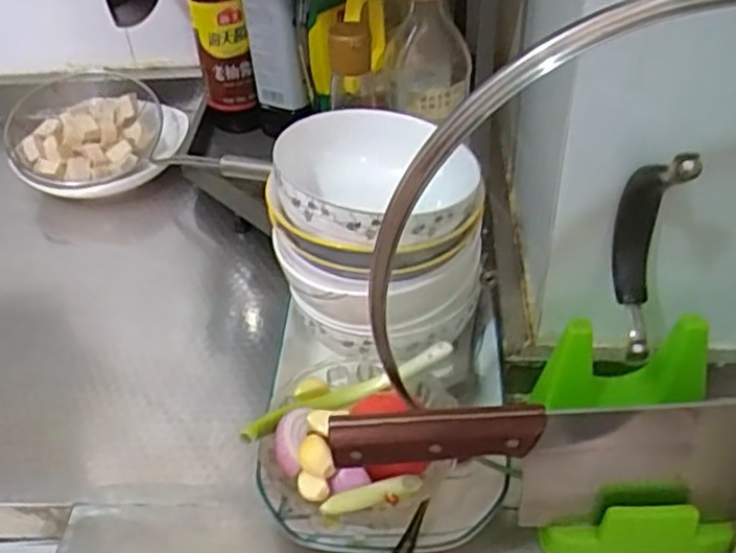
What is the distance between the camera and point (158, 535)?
1.623 ft

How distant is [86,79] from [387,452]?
2.401ft

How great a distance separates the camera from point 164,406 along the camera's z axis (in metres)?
0.594

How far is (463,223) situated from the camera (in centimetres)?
48.5

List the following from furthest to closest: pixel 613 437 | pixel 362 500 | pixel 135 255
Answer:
pixel 135 255 → pixel 613 437 → pixel 362 500

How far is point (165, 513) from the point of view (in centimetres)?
51.0

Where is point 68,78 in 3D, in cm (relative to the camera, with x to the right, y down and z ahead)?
(-38.8, -25.5, 93.5)

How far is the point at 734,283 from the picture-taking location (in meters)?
0.501

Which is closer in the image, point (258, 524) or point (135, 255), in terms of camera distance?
point (258, 524)

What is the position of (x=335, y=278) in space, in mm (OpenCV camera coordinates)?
(-22, 1, 492)

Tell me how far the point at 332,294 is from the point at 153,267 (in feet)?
1.049

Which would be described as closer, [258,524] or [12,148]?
[258,524]

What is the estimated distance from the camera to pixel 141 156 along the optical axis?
0.817 m

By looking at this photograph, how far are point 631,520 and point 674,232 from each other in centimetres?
18.1

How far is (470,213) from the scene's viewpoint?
488mm

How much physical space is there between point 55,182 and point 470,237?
1.650 feet

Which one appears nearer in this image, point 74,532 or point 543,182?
point 74,532

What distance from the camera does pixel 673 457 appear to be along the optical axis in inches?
22.13

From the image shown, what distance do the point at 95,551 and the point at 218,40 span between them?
546 mm

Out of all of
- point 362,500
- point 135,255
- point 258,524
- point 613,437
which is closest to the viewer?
point 362,500

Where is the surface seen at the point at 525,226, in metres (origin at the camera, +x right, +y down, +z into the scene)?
(0.141, -0.045, 0.657)

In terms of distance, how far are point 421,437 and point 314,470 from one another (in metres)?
0.084

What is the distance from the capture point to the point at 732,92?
445 mm
